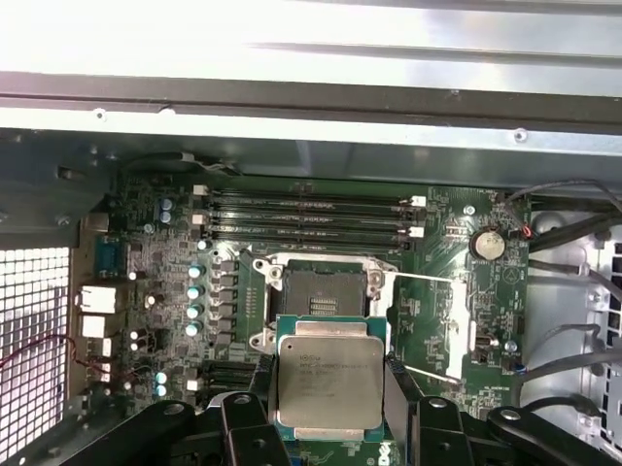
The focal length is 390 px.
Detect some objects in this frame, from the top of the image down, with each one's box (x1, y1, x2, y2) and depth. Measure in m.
black cable: [120, 151, 239, 175]; 0.238 m
green motherboard: [96, 174, 528, 466]; 0.274 m
black cable: [504, 179, 622, 213]; 0.231 m
black RAM slot: [213, 189, 410, 207]; 0.274 m
black cable: [531, 195, 617, 214]; 0.286 m
black cable: [502, 202, 539, 239]; 0.254 m
black cable: [530, 211, 622, 252]; 0.273 m
black RAM slot: [209, 232, 412, 250]; 0.265 m
black cable: [529, 259, 622, 302]; 0.263 m
metal CPU socket: [277, 320, 384, 441]; 0.153 m
black cable: [532, 323, 601, 354]; 0.283 m
black cable: [510, 350, 622, 407]; 0.218 m
black RAM slot: [202, 360, 256, 377]; 0.275 m
black RAM slot: [207, 374, 252, 386]; 0.277 m
black cable: [523, 394, 600, 416]; 0.278 m

